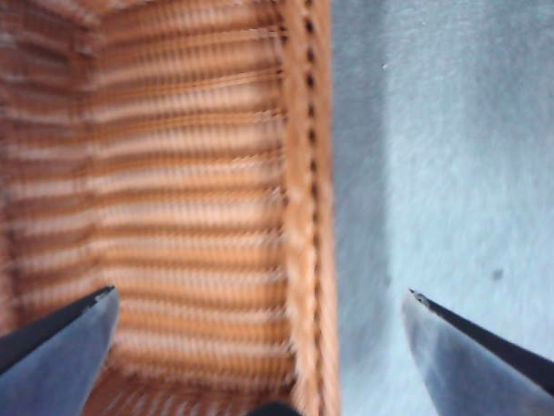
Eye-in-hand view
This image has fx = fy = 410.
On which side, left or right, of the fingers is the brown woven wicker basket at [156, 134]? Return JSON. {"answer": "left"}
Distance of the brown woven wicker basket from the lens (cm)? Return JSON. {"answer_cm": 24.6}
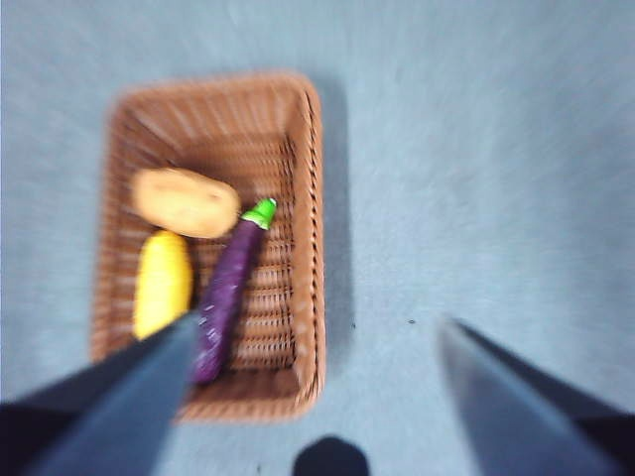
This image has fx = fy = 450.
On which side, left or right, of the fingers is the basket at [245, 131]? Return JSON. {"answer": "left"}
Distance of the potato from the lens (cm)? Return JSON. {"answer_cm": 37.2}
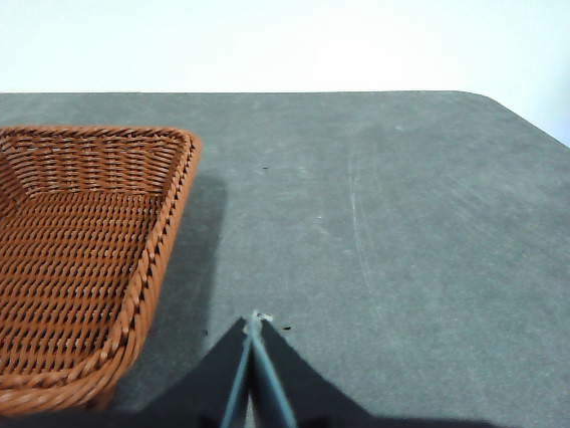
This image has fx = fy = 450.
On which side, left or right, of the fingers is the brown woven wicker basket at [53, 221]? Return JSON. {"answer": "left"}
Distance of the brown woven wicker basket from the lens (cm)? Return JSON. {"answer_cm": 38.3}
